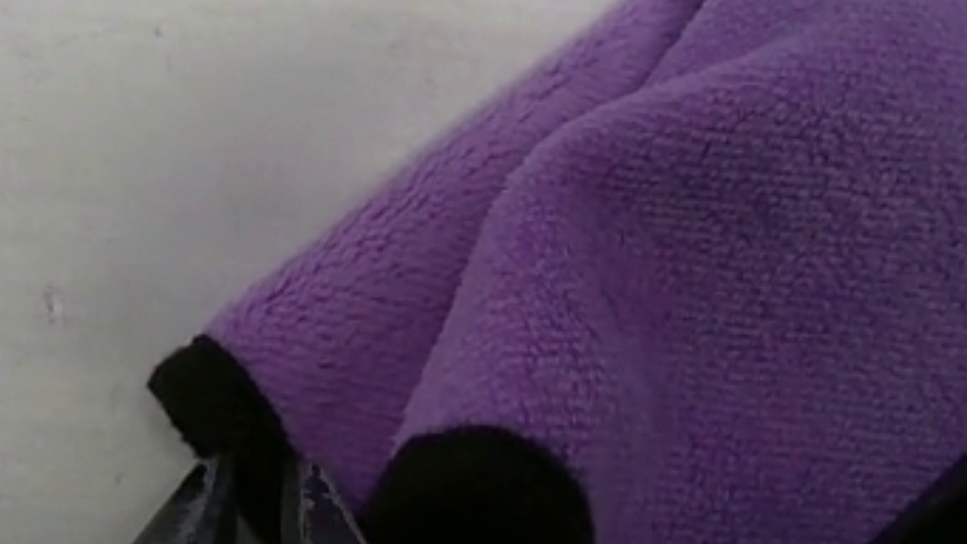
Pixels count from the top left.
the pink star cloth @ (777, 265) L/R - pink star cloth not visible
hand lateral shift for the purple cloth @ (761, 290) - right by 0.07m
